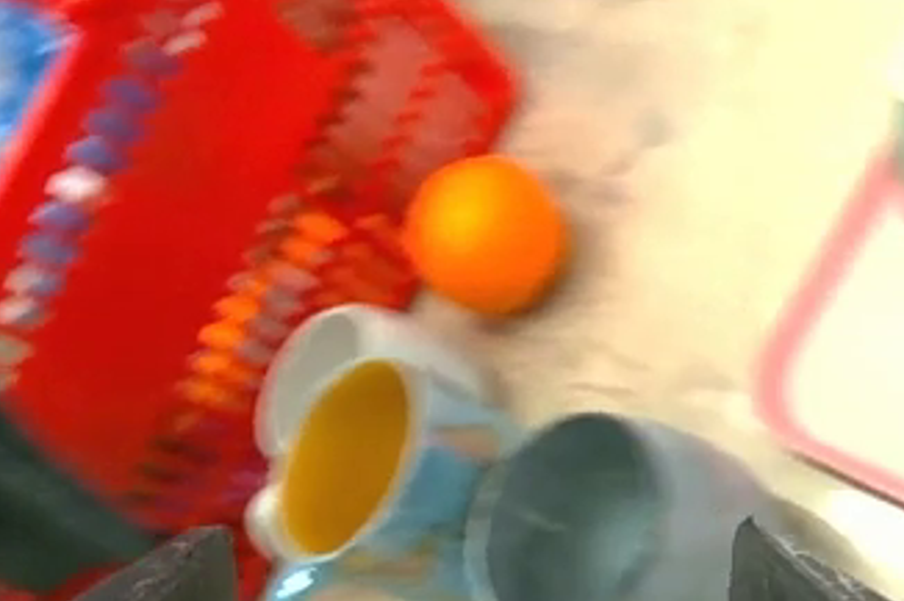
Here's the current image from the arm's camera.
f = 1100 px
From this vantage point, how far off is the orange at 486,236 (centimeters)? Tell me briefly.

51 centimeters.

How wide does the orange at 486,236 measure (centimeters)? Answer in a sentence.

I'd say 8 centimeters.

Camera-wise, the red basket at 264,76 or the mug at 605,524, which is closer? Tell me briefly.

The mug, I think.

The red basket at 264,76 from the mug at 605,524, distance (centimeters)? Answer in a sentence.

My estimate is 28 centimeters.

